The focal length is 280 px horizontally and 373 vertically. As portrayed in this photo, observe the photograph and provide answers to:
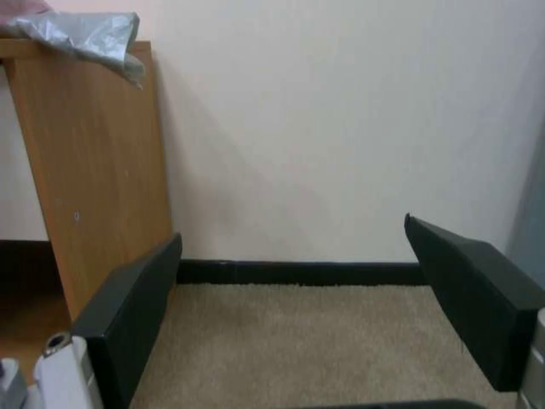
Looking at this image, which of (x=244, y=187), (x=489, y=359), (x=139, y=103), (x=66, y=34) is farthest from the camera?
(x=244, y=187)

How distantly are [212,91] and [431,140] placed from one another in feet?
1.608

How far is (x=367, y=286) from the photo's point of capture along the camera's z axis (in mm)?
730

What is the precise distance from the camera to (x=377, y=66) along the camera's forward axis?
22.50 inches

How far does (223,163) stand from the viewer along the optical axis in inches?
24.97

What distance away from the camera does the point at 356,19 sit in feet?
1.787

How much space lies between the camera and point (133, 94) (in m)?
0.482

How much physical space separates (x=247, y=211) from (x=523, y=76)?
0.632 meters

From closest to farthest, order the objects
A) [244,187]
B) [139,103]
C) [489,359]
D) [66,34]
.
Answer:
[489,359] < [66,34] < [139,103] < [244,187]

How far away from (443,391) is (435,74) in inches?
18.69

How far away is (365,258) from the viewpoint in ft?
2.337

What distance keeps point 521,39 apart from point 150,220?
799mm

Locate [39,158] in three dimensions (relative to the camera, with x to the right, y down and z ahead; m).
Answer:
(-0.252, -0.038, 0.294)

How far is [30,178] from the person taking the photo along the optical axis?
0.981 feet

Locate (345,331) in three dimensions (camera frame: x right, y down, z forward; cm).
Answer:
(16.3, 21.4, 62.7)

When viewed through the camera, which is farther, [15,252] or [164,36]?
[15,252]

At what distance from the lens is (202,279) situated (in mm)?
722

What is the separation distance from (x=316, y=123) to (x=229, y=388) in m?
0.441

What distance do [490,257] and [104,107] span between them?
462 mm

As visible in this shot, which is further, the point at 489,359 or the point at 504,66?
the point at 504,66

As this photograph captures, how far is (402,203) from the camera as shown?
2.185ft

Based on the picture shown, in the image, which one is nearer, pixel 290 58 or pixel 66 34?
pixel 66 34

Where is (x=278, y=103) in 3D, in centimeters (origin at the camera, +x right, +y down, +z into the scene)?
(1.0, -16.4, 59.3)
